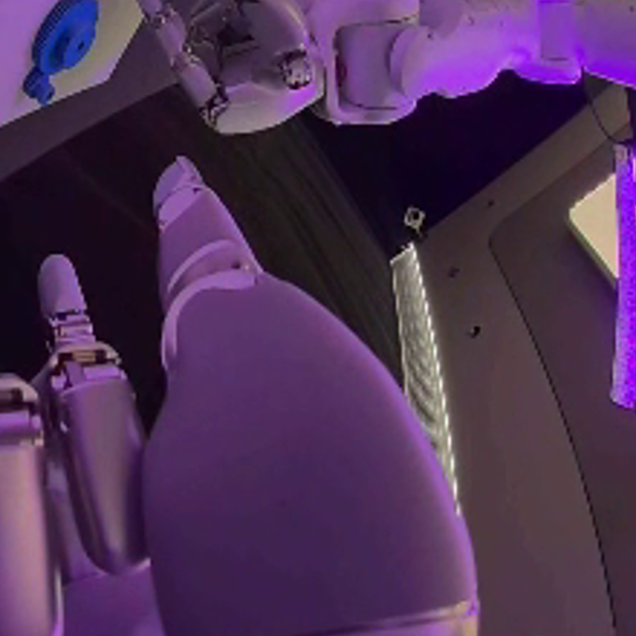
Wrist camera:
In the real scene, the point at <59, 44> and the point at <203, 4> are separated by 0.11 m, point to point.
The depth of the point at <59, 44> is 0.21 m.
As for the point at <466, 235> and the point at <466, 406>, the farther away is the point at <466, 235>.
